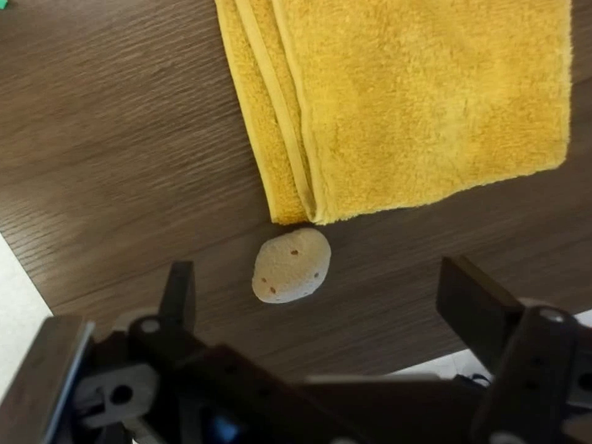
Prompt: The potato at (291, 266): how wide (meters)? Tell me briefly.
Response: Around 0.055 metres, I'd say.

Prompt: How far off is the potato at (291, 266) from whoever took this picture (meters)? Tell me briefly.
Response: 0.288 metres from the camera.

